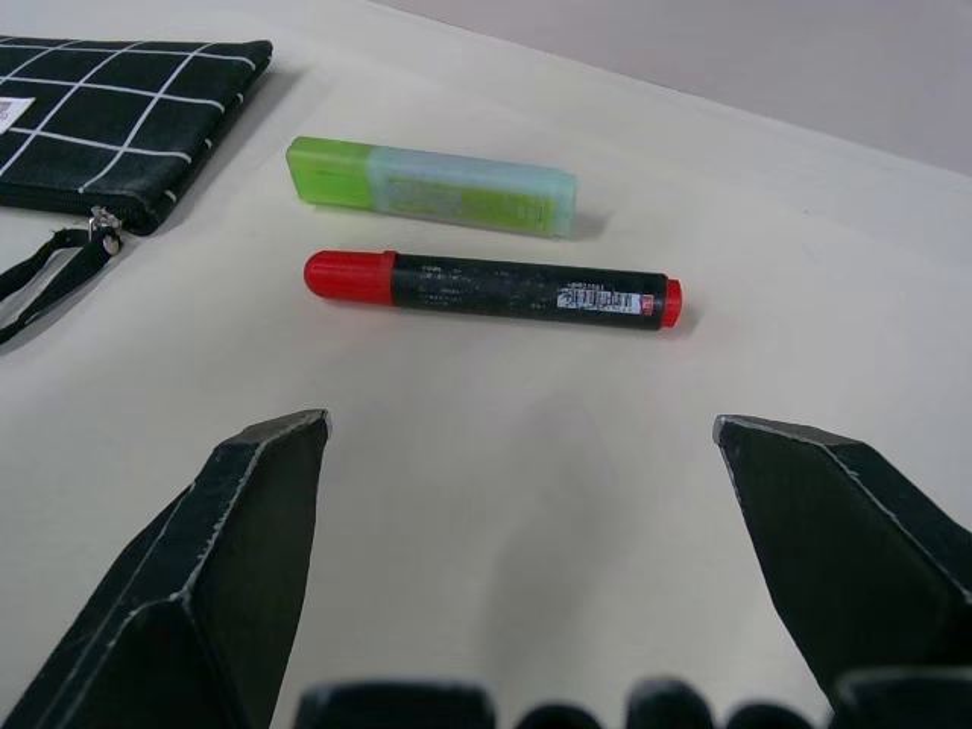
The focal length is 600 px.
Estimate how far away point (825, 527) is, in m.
0.074
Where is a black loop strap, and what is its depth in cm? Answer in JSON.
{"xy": [96, 251], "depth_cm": 22.6}
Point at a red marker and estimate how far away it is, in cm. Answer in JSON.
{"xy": [632, 299], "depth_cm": 19.6}
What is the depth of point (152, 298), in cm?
22.5
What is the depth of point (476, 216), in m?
0.234
